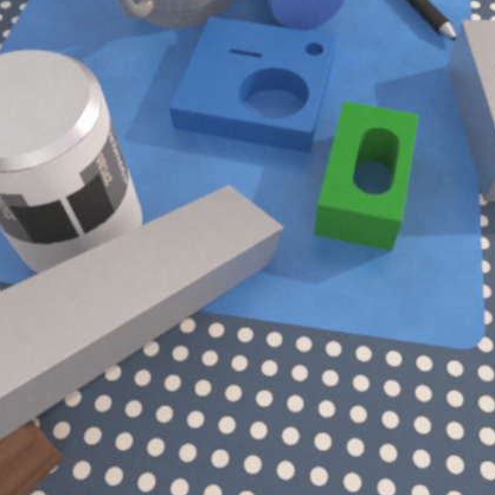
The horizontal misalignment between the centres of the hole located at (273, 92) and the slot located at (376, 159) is 3.5 inches.
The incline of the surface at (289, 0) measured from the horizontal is 90 degrees.
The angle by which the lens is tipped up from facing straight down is 30 degrees.
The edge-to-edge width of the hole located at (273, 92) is 1.8 inches.
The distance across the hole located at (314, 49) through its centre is 0.5 inches.
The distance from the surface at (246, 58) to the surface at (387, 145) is 4.7 inches.
